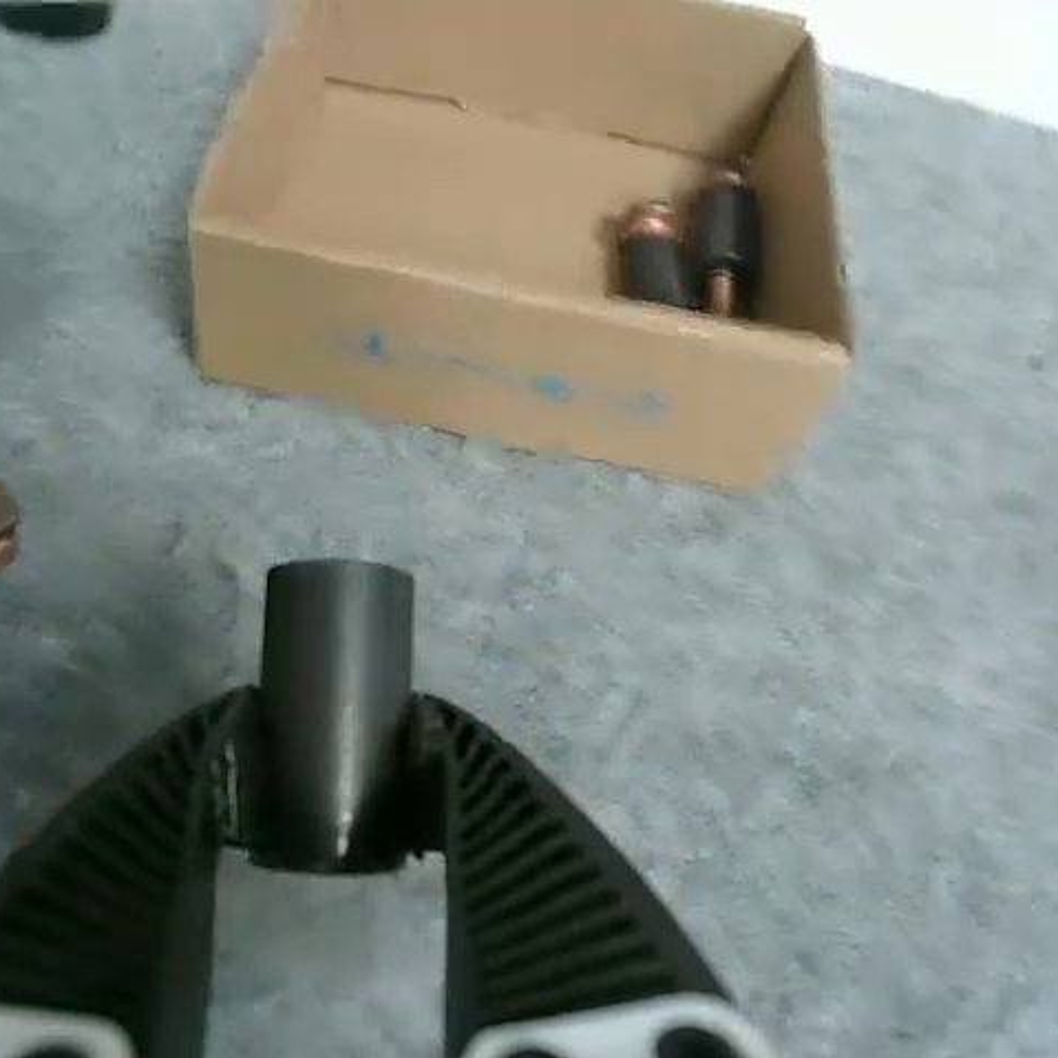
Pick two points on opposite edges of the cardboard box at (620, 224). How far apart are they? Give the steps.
Real span ≈ 15.6 cm
Edge pixels: (212, 145), (845, 268)
Span in the image = √((845 − 212)² + (268 − 145)²) = 645 px
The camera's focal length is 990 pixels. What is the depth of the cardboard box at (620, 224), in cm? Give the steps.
Depth = focal length × real span / span in the image = 990 × 15.6 / 645 = 23.9 cm
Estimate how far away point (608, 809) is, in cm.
20.8
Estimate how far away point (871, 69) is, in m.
0.40
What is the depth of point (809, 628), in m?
0.24
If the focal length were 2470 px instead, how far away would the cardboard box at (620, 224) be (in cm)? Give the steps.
Depth = focal length × real span / span in the image = 2470 × 15.6 / 645 = 59.7 cm
